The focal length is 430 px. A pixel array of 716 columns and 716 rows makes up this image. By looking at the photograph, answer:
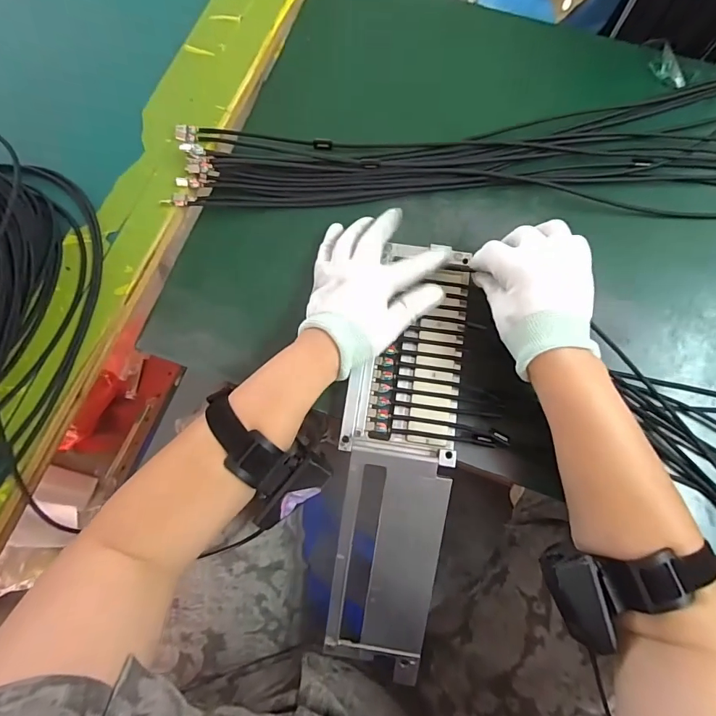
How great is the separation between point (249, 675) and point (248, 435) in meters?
0.249

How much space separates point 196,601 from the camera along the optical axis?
1.256ft

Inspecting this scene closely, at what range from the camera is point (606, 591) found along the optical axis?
0.975 ft

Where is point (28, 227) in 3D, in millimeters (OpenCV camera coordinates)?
(-296, -118, 383)

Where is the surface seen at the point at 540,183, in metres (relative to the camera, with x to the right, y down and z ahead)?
(0.188, -0.179, 0.436)

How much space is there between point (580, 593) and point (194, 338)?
0.376 meters

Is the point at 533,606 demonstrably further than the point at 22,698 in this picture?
Yes

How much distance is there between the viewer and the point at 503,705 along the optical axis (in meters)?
0.362

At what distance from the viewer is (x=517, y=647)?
37.0cm

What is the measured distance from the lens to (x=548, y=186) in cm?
43.7

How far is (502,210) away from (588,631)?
36.8 cm

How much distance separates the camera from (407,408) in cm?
37.9

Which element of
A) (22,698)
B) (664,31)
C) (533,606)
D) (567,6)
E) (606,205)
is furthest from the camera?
(567,6)

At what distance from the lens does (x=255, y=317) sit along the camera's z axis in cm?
39.6

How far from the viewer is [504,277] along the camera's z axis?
0.336 metres

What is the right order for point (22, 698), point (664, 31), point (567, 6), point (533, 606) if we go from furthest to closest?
point (567, 6), point (664, 31), point (533, 606), point (22, 698)

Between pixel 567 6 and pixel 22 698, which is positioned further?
pixel 567 6

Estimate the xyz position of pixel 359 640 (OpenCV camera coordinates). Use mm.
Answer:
(2, 259, 390)

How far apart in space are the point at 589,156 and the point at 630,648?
43.7cm

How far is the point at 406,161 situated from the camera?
17.31 inches

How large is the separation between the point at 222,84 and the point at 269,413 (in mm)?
369

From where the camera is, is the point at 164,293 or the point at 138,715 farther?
the point at 164,293

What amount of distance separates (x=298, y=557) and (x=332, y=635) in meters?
0.083
